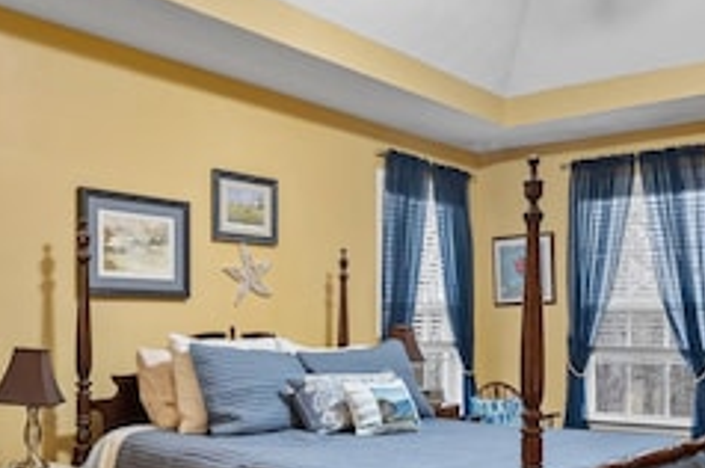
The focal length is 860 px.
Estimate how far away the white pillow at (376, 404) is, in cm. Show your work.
Edge pixels: (344, 404), (415, 404)
Physical size ≈ 32.9 cm
Apparent size = 415 - 344 = 71 px
Depth = focal length · physical size / apparent size = 860 · 32.9 / 71 = 398.5 cm
